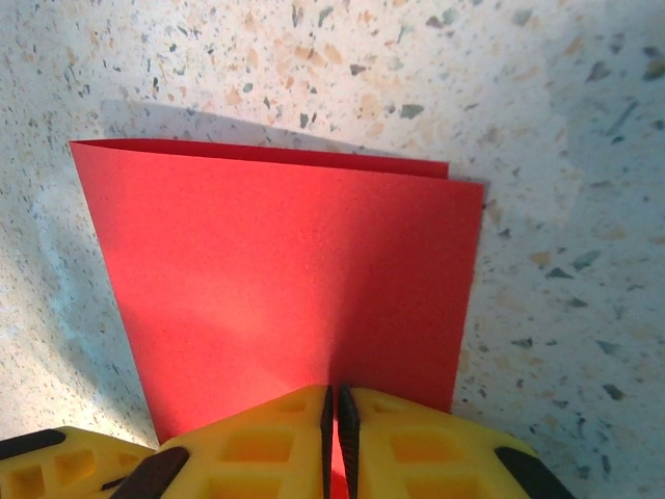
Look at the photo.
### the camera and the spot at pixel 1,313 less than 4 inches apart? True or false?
False

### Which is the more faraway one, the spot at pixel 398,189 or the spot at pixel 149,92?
The spot at pixel 149,92

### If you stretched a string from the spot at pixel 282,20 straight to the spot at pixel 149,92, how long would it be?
1.7 inches

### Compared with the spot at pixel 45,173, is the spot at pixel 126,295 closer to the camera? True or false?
True

